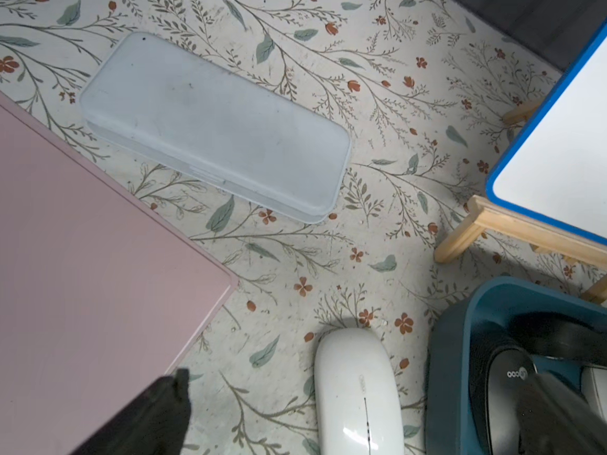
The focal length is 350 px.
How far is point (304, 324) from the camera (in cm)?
27.6
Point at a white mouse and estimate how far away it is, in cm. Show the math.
Position in the image: (361, 441)
Opposite edges: (318, 422), (401, 415)
Size in pixels = sqrt((401 - 318)^2 + (422 - 415)^2) = 83 px
True size: about 5.7 cm
Depth = focal length * true size / size in pixels = 350 * 5.7 / 83 = 24.0 cm
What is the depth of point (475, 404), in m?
0.282
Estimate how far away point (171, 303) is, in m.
0.247
